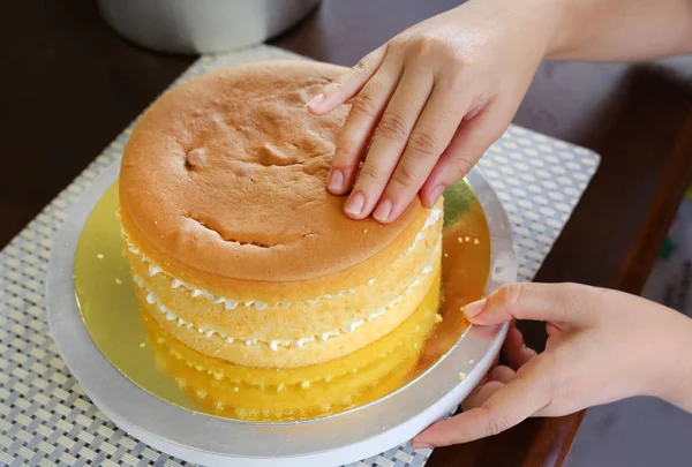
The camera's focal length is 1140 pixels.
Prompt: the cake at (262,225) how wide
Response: 0.195 m

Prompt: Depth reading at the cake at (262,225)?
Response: 0.608 m

